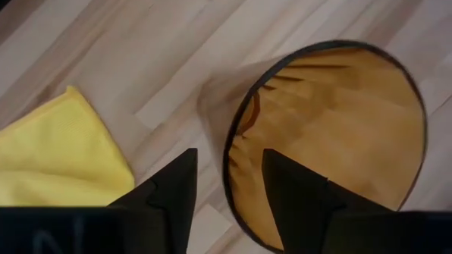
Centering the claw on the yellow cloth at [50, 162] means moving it 6.1 inches left and 2.2 inches down.
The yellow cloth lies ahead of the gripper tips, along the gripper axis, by 3.8 inches.
